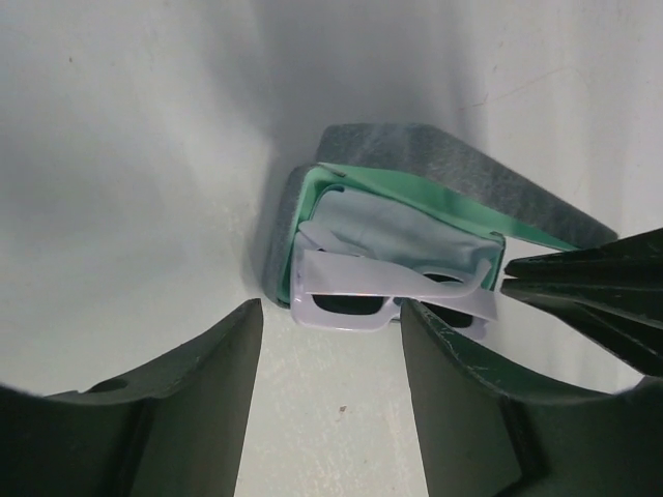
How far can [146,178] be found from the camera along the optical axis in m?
0.156

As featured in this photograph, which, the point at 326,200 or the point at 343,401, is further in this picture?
the point at 343,401

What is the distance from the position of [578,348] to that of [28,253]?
0.441m

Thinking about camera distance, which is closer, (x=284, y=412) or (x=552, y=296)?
(x=552, y=296)

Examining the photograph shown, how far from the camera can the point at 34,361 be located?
0.145m

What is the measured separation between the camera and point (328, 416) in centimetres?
22.8

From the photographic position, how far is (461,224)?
9.28 inches

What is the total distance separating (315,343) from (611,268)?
5.53 inches

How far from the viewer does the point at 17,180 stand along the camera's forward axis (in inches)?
5.26

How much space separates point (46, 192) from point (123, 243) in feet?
0.100

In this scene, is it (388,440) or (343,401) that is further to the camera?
(388,440)

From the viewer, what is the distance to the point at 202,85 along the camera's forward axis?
6.35 inches

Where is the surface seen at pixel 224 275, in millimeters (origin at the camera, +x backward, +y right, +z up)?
(-180, -49, -11)

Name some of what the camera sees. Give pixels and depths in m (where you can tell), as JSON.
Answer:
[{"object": "grey felt case", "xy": [435, 155], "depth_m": 0.124}, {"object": "pale blue cloth", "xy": [394, 233], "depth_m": 0.225}, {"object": "sunglasses", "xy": [363, 300]}]

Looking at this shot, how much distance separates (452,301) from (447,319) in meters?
0.021

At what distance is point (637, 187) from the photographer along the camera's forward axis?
412 mm

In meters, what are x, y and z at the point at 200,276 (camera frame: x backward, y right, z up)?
(-0.174, -0.058, -0.011)

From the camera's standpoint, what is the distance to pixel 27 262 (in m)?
0.139
